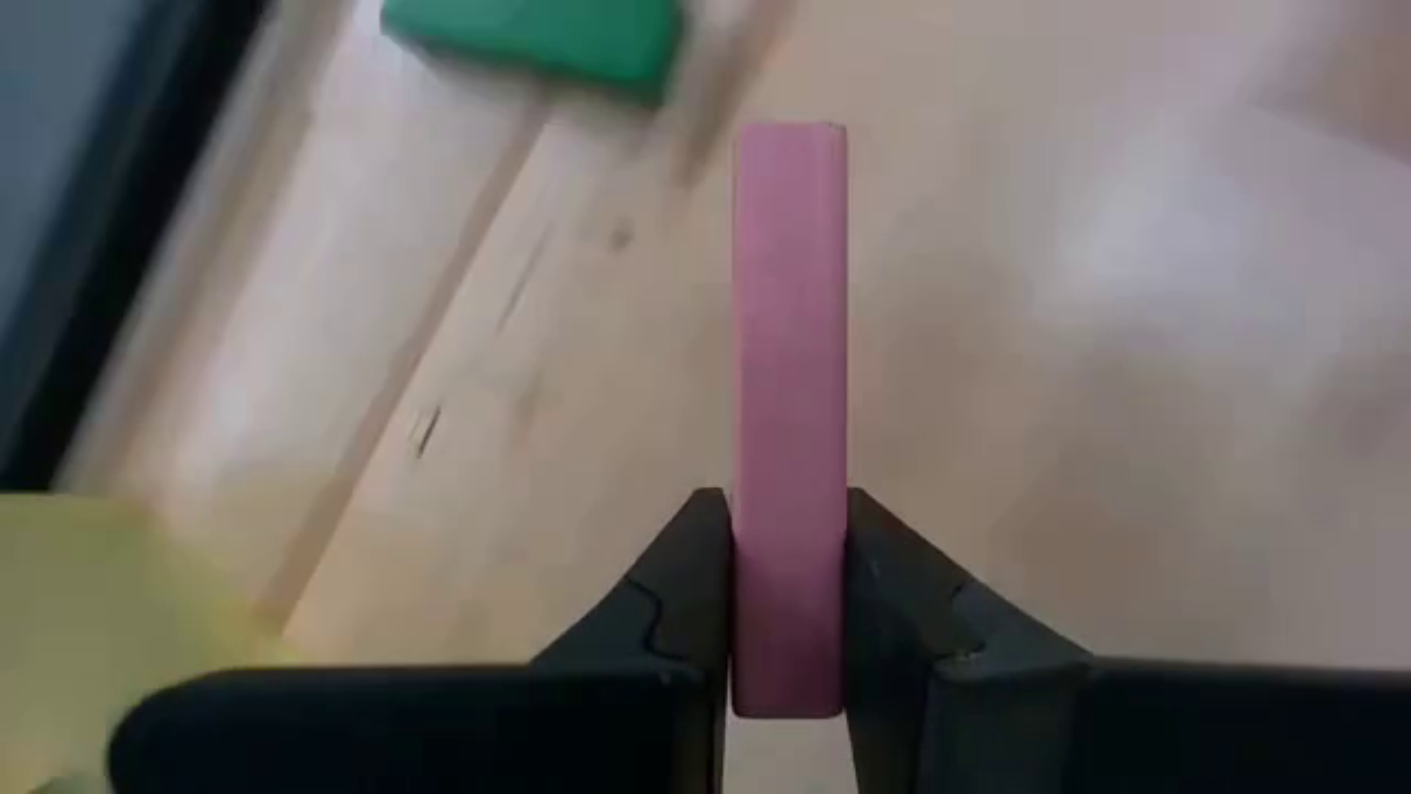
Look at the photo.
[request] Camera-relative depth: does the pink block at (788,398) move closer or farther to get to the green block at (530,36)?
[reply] farther
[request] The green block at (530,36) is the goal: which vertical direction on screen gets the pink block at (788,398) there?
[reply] up
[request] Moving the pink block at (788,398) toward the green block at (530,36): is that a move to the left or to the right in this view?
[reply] left
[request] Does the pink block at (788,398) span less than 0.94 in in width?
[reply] yes
